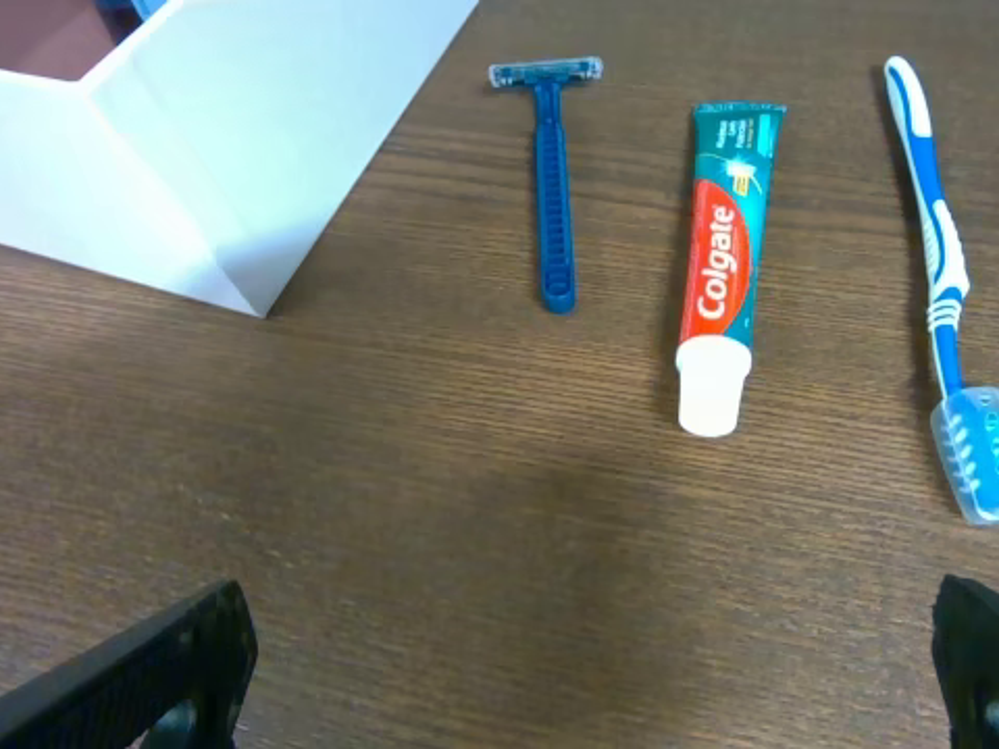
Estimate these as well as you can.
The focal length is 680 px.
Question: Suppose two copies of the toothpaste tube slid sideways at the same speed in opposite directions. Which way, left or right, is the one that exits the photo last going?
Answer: Left.

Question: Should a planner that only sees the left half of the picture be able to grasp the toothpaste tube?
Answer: No.

